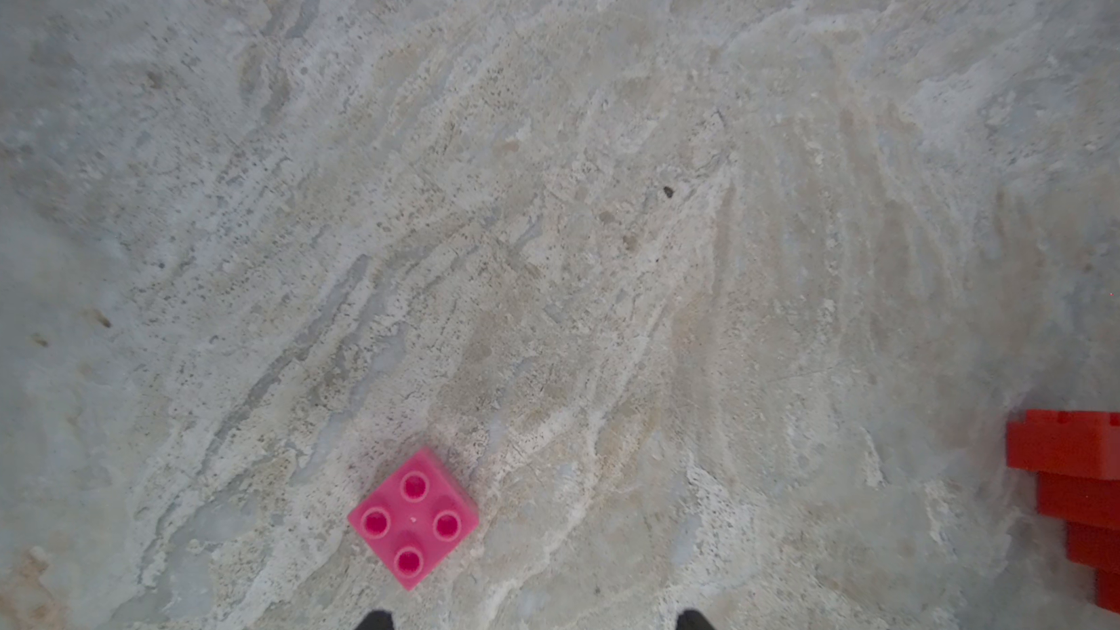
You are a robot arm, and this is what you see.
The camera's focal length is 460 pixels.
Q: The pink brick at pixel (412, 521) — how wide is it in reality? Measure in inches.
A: about 1.3 inches
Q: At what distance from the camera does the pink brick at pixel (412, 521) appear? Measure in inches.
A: about 6.0 inches
